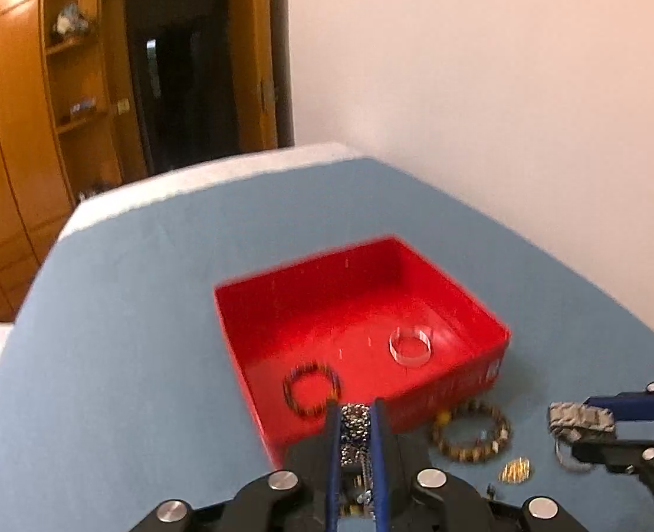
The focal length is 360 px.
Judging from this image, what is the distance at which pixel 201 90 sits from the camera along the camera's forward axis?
3.296 m

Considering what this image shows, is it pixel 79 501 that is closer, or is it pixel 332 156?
pixel 79 501

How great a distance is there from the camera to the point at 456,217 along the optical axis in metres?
0.694

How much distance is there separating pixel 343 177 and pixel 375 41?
1.613 ft

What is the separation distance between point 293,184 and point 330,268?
0.493 m

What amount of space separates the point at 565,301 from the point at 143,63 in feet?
13.042

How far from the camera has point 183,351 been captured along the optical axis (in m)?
0.404

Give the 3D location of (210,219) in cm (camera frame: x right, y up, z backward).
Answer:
(-24.4, 10.0, -73.1)

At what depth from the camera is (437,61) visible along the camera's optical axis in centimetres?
76.9

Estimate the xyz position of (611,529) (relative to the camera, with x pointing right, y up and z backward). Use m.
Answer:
(0.242, -0.215, -0.172)

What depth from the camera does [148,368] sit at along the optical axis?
15.06 inches

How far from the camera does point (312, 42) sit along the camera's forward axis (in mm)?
1385

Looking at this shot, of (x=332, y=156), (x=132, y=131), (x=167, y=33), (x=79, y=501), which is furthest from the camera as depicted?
(x=167, y=33)

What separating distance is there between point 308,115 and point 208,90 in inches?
89.84

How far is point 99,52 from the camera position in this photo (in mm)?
1555

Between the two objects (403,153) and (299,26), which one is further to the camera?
(299,26)

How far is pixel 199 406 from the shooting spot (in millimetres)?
334

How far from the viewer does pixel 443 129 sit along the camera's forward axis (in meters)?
0.834

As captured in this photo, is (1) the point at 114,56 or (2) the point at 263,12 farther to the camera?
(1) the point at 114,56

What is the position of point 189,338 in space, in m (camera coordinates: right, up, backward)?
(-0.172, -0.086, -0.422)

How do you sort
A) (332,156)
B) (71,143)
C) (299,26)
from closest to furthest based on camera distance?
(332,156) < (299,26) < (71,143)

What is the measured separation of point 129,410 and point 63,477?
11.1 cm

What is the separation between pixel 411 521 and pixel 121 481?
0.324 metres
